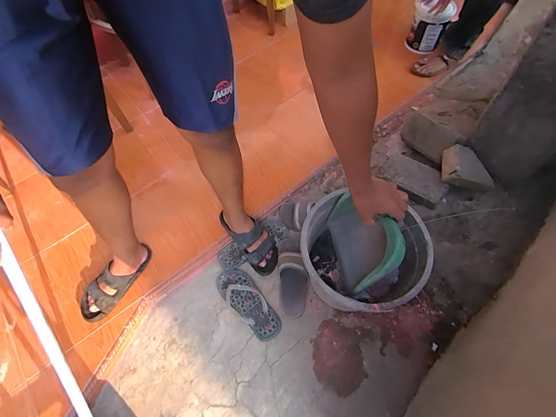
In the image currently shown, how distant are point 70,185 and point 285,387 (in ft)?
2.619

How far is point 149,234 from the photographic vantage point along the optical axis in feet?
3.537

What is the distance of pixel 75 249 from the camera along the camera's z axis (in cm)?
107.8

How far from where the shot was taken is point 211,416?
849 millimetres

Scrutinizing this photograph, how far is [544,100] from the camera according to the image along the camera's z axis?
669 millimetres

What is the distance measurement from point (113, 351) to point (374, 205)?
2.977 feet

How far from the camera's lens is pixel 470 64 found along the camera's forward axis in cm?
140.4

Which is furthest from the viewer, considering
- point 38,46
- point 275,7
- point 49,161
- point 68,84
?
point 275,7

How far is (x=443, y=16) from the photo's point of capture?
4.298 feet

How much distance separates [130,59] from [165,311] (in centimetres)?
131.2

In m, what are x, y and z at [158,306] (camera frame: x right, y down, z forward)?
(-0.416, 0.340, 1.003)

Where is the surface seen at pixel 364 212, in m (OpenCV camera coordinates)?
(0.187, 0.009, 0.625)

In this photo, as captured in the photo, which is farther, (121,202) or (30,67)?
(121,202)

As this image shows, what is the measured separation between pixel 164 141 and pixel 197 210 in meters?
0.415

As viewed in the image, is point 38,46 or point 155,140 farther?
point 155,140

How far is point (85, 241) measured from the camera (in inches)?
43.00

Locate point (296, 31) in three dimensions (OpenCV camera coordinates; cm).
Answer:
(10.4, -100.2, 164.2)

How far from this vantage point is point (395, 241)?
624 mm

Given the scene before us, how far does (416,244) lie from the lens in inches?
31.26

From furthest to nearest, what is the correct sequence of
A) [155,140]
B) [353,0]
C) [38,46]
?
[155,140]
[38,46]
[353,0]

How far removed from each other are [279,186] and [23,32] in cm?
87.1

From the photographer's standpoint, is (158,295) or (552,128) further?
(158,295)

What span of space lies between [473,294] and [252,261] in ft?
2.336
